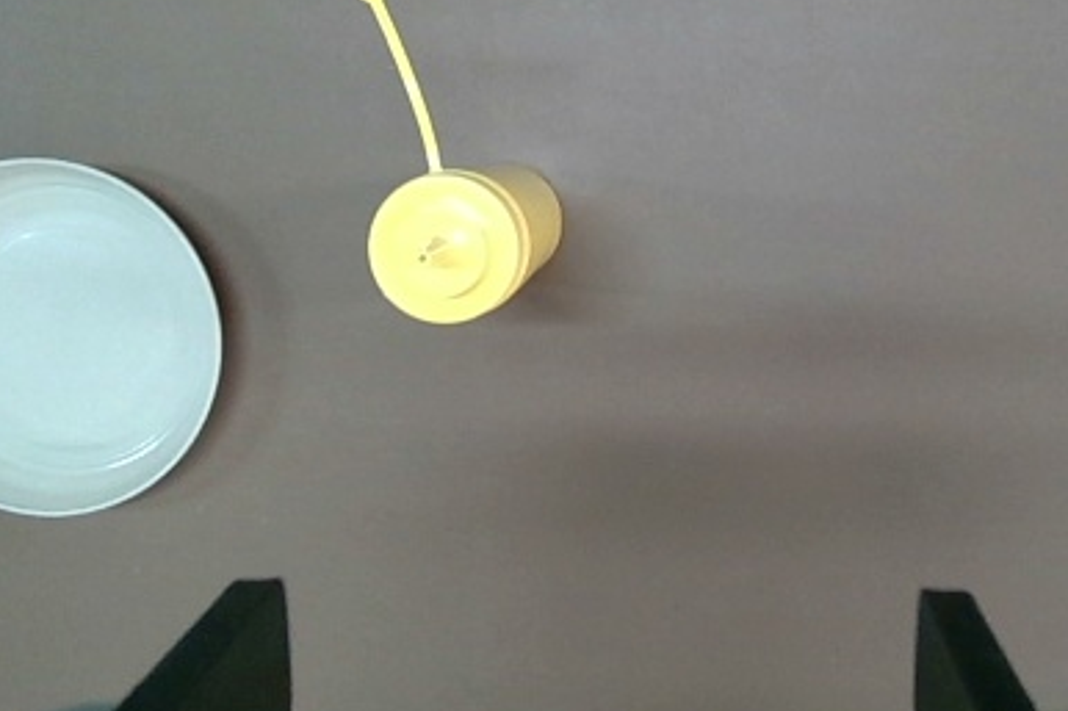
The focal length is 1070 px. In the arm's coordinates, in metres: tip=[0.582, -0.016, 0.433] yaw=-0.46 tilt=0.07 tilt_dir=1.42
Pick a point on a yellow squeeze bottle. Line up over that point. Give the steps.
Yellow squeeze bottle: at (457, 242)
Going straight down, the gripper lands at: (673, 296)
Gap right in the image ≈ -0.080 m
Gap up in the image ≈ 0.043 m
Image right, in the arm's axes = (cos(yaw), sin(yaw)) = (cos(-0.46), sin(-0.46)) = (0.896, -0.444)
Image up, in the arm's axes = (-sin(yaw), cos(yaw)) = (0.444, 0.896)
Move = gap right × image right + gap up × image up = -0.080 × (0.896, -0.444) + 0.043 × (0.444, 0.896) = (-0.053, 0.074) m
Target = tip + move = (0.582, -0.016) + (-0.053, 0.074) = (0.529, 0.058) m
Length of the move = √((-0.053)² + 0.074²) = 0.091 m
Lined up to begin with (within 0.02 m)? 0.091 ≥ 0.02, so no
